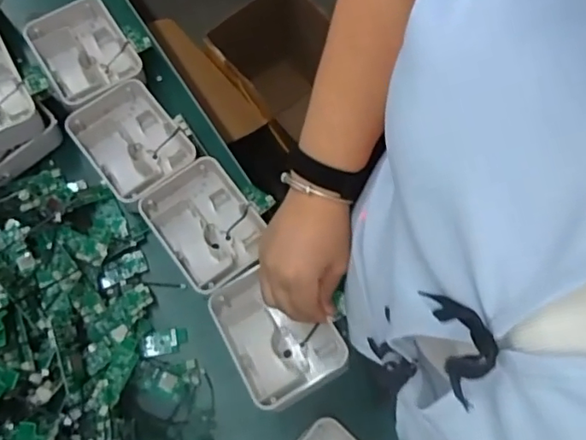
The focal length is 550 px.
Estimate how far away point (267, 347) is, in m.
0.52
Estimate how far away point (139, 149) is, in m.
0.61
